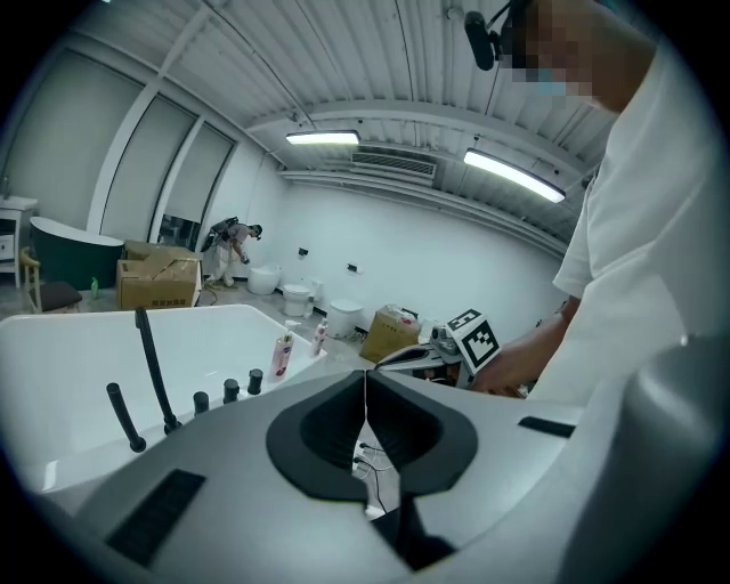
Q1. Measure the point at (269, 256) to the point at (246, 283), straight line.
1) 1.7 ft 2) 2.6 ft
A1. 2) 2.6 ft

Q2. For this image, is the camera closer to the point at (508, 244) or not, when compared with the point at (269, 256)?
1) No 2) Yes
A2. 2) Yes

Q3. From this vantage point, how far off is the point at (321, 212)?
1) 27.8 ft 2) 10.4 ft 3) 6.4 ft 4) 17.0 ft
A3. 2) 10.4 ft

Q4. From the camera's point of view, which is nearer: the point at (251, 259) or the point at (349, 183)?
1) the point at (251, 259) 2) the point at (349, 183)
A4. 2) the point at (349, 183)

